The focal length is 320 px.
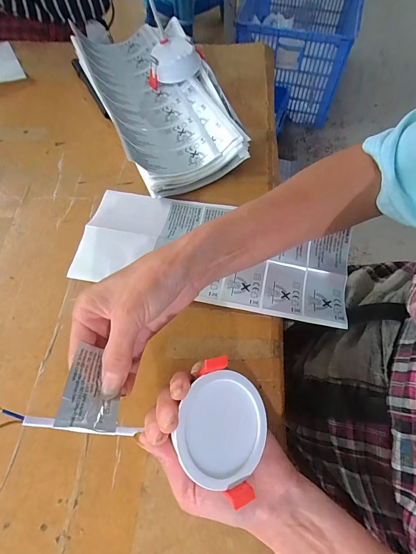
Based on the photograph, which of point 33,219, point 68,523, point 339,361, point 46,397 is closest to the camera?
point 68,523

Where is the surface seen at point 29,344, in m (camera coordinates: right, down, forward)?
(-0.179, 0.068, 0.324)

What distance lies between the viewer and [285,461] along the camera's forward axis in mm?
239

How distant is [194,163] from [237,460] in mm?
325

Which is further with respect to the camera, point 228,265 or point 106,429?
point 228,265

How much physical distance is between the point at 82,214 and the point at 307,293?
0.28 metres

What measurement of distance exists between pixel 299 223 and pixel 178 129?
0.24 m

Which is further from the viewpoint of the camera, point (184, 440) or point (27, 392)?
point (27, 392)

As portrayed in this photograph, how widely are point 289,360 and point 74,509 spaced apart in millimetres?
278

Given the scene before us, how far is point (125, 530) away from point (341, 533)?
16.1 centimetres

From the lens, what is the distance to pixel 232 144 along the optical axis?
1.285 ft

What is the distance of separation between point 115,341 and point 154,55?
418 millimetres

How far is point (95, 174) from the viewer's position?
422 millimetres

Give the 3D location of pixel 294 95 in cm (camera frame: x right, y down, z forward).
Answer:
(40.3, -84.8, 151.0)

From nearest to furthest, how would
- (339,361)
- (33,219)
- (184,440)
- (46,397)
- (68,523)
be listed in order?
(184,440)
(68,523)
(46,397)
(339,361)
(33,219)

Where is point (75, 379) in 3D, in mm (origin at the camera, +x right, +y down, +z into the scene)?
(-93, 71, 225)

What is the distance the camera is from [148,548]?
0.25m

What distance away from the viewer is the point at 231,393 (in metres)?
0.23

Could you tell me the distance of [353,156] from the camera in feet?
0.97

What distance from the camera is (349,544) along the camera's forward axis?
223 mm

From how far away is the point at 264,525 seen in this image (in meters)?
0.22

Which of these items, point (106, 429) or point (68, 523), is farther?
point (68, 523)

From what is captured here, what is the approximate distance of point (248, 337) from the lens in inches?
12.53
